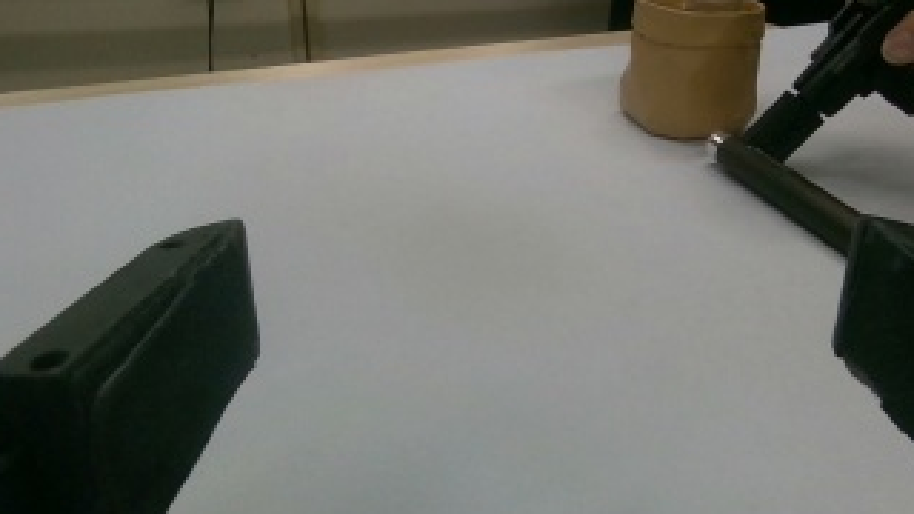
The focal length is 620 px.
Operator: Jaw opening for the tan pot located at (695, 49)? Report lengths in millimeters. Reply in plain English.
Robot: Close to 74 millimetres.
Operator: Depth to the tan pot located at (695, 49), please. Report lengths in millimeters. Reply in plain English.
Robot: 351 millimetres from the camera.
